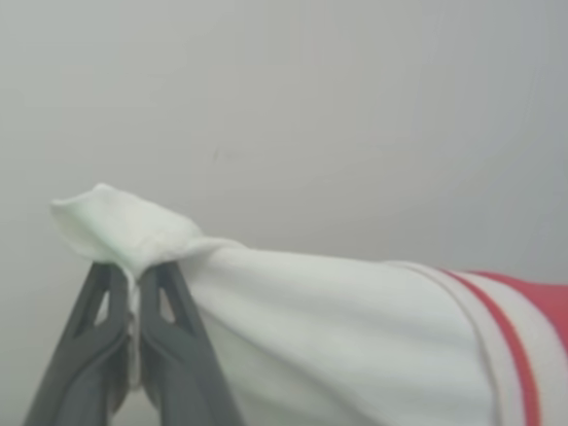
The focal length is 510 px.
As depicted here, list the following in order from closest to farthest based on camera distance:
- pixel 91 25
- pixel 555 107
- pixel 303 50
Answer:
pixel 91 25 → pixel 303 50 → pixel 555 107

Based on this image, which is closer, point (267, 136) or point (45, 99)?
point (45, 99)

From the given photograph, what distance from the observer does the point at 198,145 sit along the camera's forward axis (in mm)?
456

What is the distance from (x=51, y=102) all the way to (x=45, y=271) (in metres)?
0.17

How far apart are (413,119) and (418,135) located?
16mm

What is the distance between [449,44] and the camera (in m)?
0.49

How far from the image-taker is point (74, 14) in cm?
38.1

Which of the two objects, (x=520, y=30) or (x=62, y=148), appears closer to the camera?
(x=62, y=148)

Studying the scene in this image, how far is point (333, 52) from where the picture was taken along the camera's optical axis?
46.3cm

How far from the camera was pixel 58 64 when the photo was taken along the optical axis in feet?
1.28

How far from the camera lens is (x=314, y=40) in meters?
0.45

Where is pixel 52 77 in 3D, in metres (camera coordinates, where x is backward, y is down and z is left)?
(-0.393, -0.115, 0.190)

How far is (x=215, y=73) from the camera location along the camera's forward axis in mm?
437

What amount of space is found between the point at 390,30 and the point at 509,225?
0.25 metres

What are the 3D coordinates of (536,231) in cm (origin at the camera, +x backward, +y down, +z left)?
(-60.4, 1.9, -25.8)

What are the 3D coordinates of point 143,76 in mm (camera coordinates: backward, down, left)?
(-418, -117, 118)

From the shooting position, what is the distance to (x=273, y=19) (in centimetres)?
43.4

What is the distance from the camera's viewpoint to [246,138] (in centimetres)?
46.8

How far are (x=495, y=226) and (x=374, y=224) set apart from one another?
134mm

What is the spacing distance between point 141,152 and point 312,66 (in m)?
0.17

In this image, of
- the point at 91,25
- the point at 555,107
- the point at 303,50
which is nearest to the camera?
the point at 91,25

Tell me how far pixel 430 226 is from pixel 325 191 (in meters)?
0.12

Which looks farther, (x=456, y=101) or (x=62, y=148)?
(x=456, y=101)
